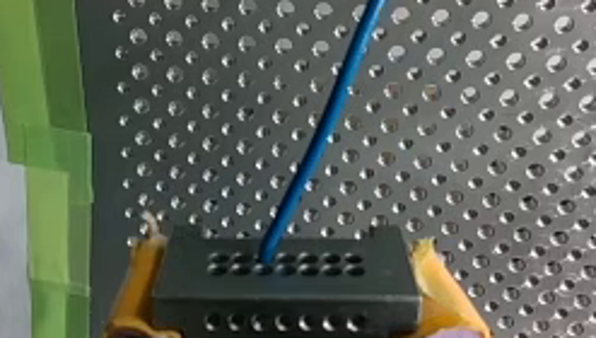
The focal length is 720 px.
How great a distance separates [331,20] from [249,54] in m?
0.048

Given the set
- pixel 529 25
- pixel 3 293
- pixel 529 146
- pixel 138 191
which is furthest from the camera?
pixel 3 293

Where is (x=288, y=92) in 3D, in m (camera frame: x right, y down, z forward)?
(-0.005, -0.042, 0.397)

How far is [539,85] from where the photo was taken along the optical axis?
38.2cm

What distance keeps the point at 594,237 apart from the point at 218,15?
245 mm

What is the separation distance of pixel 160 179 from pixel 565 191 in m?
0.229

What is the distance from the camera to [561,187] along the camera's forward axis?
1.327 feet

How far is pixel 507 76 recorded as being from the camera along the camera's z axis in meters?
0.382

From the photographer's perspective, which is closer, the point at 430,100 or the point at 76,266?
the point at 430,100

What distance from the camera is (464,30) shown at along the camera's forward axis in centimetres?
37.4

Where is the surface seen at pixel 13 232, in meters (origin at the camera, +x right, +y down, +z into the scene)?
(-0.180, 0.040, 0.455)

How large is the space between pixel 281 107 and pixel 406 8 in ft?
0.280

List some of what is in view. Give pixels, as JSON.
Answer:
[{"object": "connector", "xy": [288, 288]}, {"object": "blue cable", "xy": [351, 59]}]

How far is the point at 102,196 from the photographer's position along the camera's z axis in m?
0.435

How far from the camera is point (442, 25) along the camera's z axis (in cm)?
37.5

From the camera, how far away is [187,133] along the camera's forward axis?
413 mm

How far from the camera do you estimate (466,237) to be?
423 millimetres

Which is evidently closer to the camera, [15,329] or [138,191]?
[138,191]
